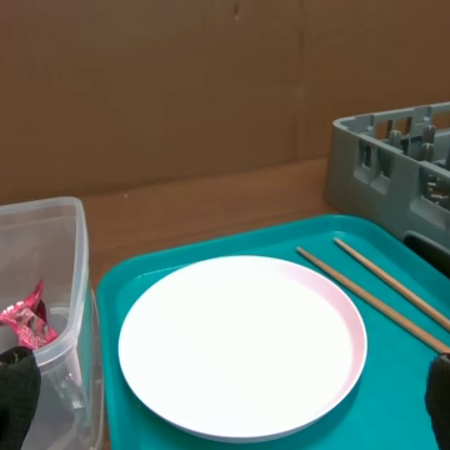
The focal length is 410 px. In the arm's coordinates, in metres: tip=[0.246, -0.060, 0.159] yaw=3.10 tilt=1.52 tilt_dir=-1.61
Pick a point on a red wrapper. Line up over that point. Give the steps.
Red wrapper: pixel (24, 316)
Spot straight below the gripper: below the picture
Offset right in the picture ≈ -0.155 m
Offset up in the picture ≈ 0.156 m
Picture right, in the arm's axes = (cos(yaw), sin(yaw)) = (cos(3.10), sin(3.10)) = (-0.999, 0.042)
Picture up, in the arm's axes = (-sin(yaw), cos(yaw)) = (-0.042, -0.999)
Move = offset right × picture right + offset up × picture up = -0.155 × (-0.999, 0.042) + 0.156 × (-0.042, -0.999) = (0.148, -0.162) m
Goal = tip + move = (0.246, -0.060) + (0.148, -0.162) = (0.394, -0.222) m
Distance to move = √(0.148² + (-0.162)²) = 0.219 m
Lined up before moving (within 0.02 m)? 0.219 ≥ 0.02, so no
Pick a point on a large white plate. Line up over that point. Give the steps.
Large white plate: pixel (243, 336)
Spot straight below the gripper: below the picture
Offset right in the picture ≈ 0.002 m
Offset up in the picture ≈ 0.173 m
Picture right, in the arm's axes = (cos(yaw), sin(yaw)) = (cos(3.10), sin(3.10)) = (-0.999, 0.042)
Picture up, in the arm's axes = (-sin(yaw), cos(yaw)) = (-0.042, -0.999)
Move = offset right × picture right + offset up × picture up = 0.002 × (-0.999, 0.042) + 0.173 × (-0.042, -0.999) = (-0.009, -0.173) m
Goal = tip + move = (0.246, -0.060) + (-0.009, -0.173) = (0.237, -0.233) m
Distance to move = √((-0.009)² + (-0.173)²) = 0.173 m
Lined up before moving (within 0.02 m)? 0.173 ≥ 0.02, so no
